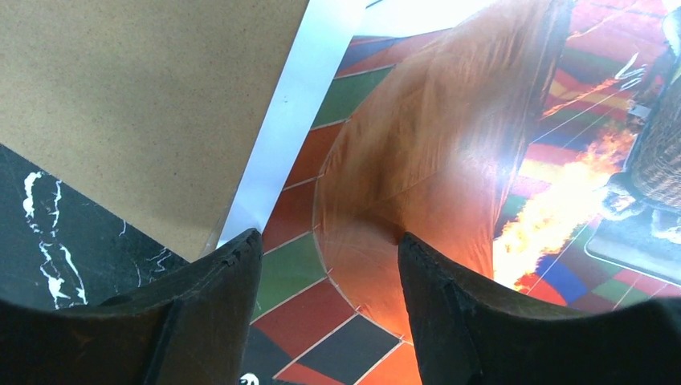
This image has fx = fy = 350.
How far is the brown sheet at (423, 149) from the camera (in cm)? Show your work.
Actual span ≈ 6.3 cm
Opposite edges: (345, 125), (511, 177)
Span in the image = sqrt((511 - 345)^2 + (177 - 125)^2) = 174 px
Depth = focal length * actual span / span in the image = 350 * 6.3 / 174 = 12.7 cm
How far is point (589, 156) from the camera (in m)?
0.118
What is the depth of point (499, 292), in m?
0.083
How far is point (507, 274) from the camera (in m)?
0.146
